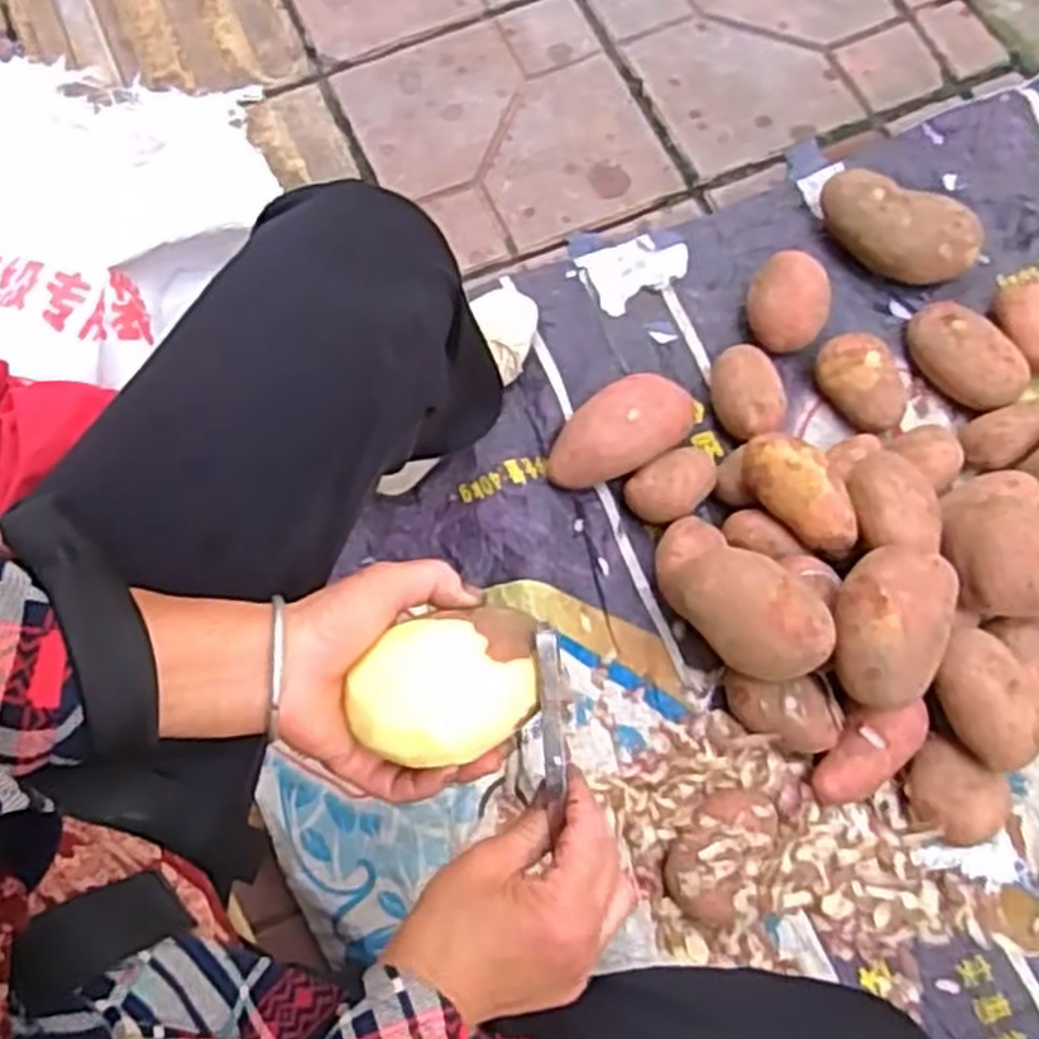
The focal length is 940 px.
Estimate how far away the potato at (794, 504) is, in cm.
80.0
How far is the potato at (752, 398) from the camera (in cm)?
87.5
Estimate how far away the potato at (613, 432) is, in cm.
86.1
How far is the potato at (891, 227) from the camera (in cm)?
90.0
